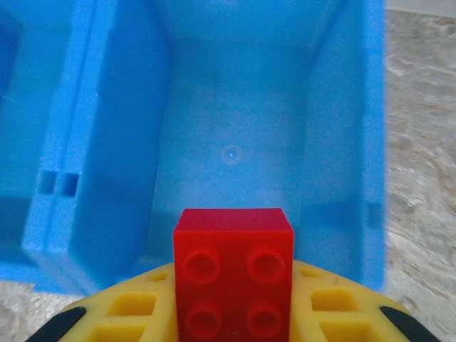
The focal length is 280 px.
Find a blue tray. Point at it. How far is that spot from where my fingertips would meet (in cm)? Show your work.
Where the fingertips would meet: at (232, 276), depth ≈ 9.3 cm
Blue tray: at (244, 103), depth ≈ 25.0 cm
Forward = object depth − fingertip depth = 25.0 − 9.3 = 15.7 cm
Right of the fingertips ≈ 1.3 cm
Down from the fingertips ≈ -9.6 cm
Straight-line distance = √(forward² + right² + down²) = √(15.7² + 1.3² + (-9.6)²) = 18.4 cm
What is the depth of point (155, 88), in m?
0.221
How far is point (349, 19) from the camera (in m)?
0.169
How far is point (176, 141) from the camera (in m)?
0.245
